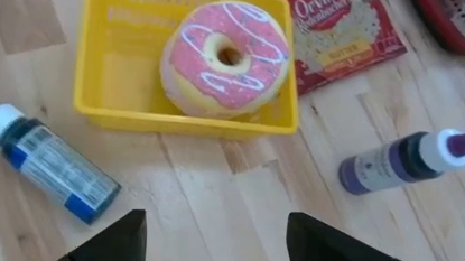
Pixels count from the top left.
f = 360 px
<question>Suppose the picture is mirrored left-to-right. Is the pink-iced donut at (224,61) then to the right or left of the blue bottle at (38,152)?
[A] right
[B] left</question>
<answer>[B]</answer>
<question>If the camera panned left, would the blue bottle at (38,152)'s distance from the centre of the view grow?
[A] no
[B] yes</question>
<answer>[A]</answer>
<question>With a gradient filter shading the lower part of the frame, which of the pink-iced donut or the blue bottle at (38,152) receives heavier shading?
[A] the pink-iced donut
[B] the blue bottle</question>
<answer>[B]</answer>
